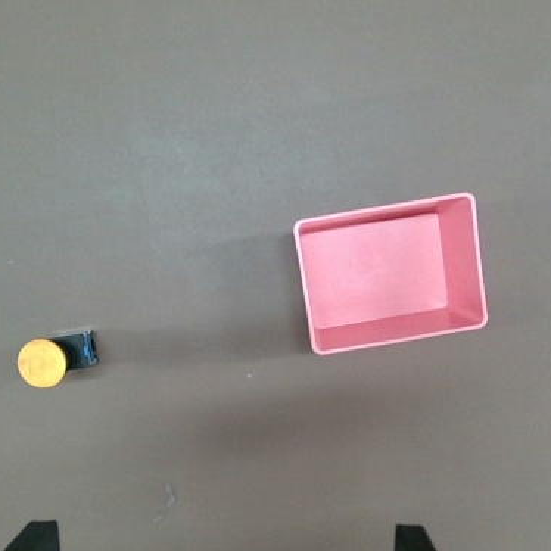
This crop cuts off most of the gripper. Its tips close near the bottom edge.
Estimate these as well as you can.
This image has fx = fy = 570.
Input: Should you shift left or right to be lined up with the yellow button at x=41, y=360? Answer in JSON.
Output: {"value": "left"}
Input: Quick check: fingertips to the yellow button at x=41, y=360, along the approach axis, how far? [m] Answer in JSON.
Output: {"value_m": 0.274}
